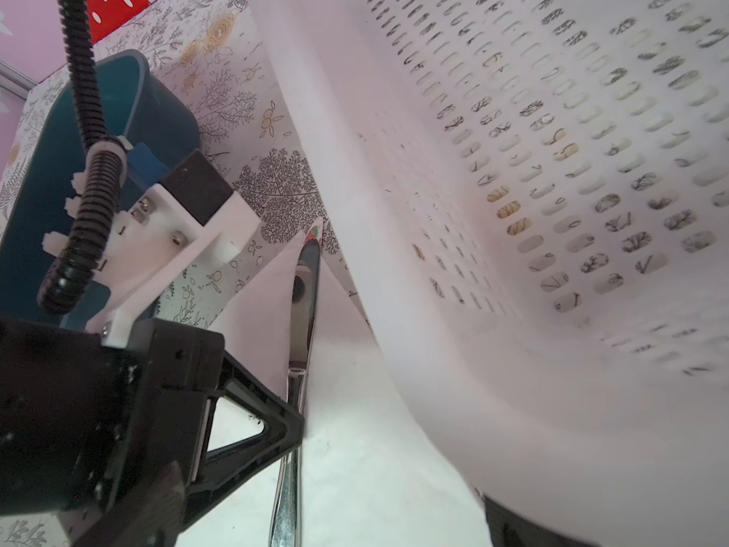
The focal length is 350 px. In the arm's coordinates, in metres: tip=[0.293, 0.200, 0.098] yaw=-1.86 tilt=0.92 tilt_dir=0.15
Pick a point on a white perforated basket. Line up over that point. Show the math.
White perforated basket: pixel (593, 197)
Going straight down, the gripper lands at: (417, 451)
Gap right in the picture ≈ 0.089 m
Gap up in the picture ≈ 0.100 m
Picture right, in the arm's axes = (cos(yaw), sin(yaw)) = (cos(-1.86), sin(-1.86)) = (-0.285, -0.958)
Picture up, in the arm's axes = (-sin(yaw), cos(yaw)) = (0.958, -0.285)
Move = gap right * picture right + gap up * picture up = 0.089 * (-0.285, -0.958) + 0.100 * (0.958, -0.285) = (0.070, -0.114) m
New position = tip + move = (0.293, 0.200) + (0.070, -0.114) = (0.363, 0.086) m
Distance to move = sqrt(0.070^2 + (-0.114)^2) = 0.134 m
Lined up to begin with (within 0.02 m)? 0.134 >= 0.02, so no
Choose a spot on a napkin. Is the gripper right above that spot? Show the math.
Napkin: pixel (379, 490)
Going straight down, the gripper lands at: (417, 451)
Gap right in the picture ≈ -0.020 m
Gap up in the picture ≈ -0.016 m
Picture right, in the arm's axes = (cos(yaw), sin(yaw)) = (cos(-1.86), sin(-1.86)) = (-0.285, -0.958)
Picture up, in the arm's axes = (-sin(yaw), cos(yaw)) = (0.958, -0.285)
Move = gap right * picture right + gap up * picture up = -0.020 * (-0.285, -0.958) + (-0.016) * (0.958, -0.285) = (-0.010, 0.024) m
New position = tip + move = (0.293, 0.200) + (-0.010, 0.024) = (0.283, 0.224) m
Distance to move = sqrt((-0.010)^2 + 0.024^2) = 0.026 m
Lined up (within 0.02 m)? 0.026 >= 0.02, so no
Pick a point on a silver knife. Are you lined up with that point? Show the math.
Silver knife: pixel (299, 313)
Going straight down, the gripper lands at: (417, 451)
Gap right in the picture ≈ -0.066 m
Gap up in the picture ≈ 0.071 m
Picture right, in the arm's axes = (cos(yaw), sin(yaw)) = (cos(-1.86), sin(-1.86)) = (-0.285, -0.958)
Picture up, in the arm's axes = (-sin(yaw), cos(yaw)) = (0.958, -0.285)
Move = gap right * picture right + gap up * picture up = -0.066 * (-0.285, -0.958) + 0.071 * (0.958, -0.285) = (0.087, 0.043) m
New position = tip + move = (0.293, 0.200) + (0.087, 0.043) = (0.380, 0.243) m
Distance to move = sqrt(0.087^2 + 0.043^2) = 0.097 m
Lined up (within 0.02 m)? 0.097 >= 0.02, so no
